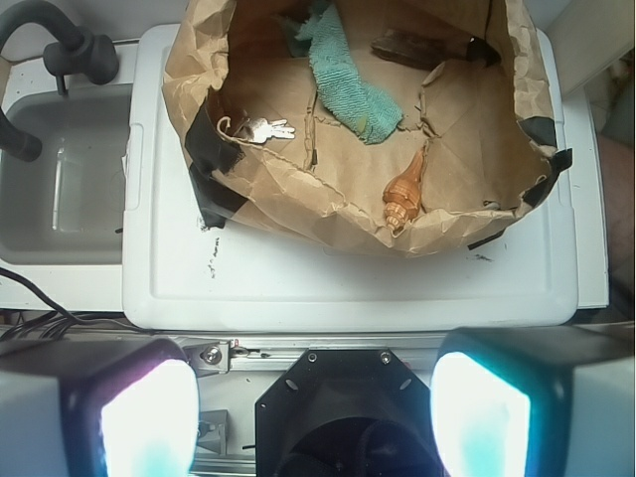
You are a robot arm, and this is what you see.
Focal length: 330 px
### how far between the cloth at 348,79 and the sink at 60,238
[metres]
Around 0.312 metres.

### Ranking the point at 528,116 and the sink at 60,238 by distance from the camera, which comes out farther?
The sink at 60,238.

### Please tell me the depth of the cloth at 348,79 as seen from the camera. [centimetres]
Around 28.0 centimetres.

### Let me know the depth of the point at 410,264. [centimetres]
Around 28.8 centimetres.

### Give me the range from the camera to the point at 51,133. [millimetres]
Around 321 millimetres.

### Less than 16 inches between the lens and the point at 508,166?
Yes.

